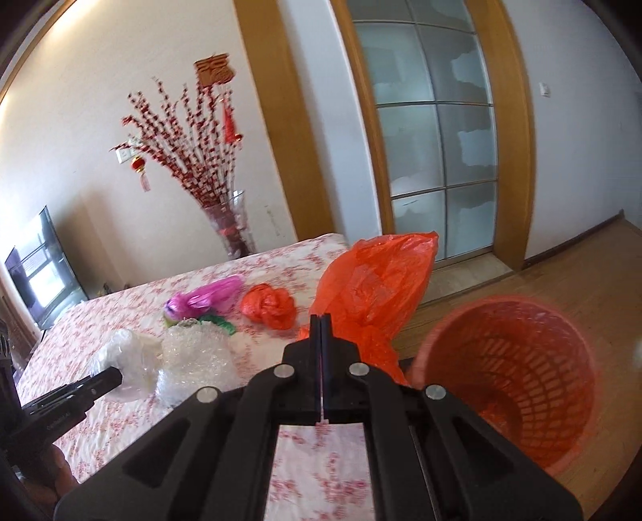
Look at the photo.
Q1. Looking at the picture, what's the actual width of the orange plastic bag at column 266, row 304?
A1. Maybe 5.4 cm.

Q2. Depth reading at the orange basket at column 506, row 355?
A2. It's 31.8 cm away.

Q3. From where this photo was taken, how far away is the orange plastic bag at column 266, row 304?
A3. Roughly 34.4 cm from the viewpoint.

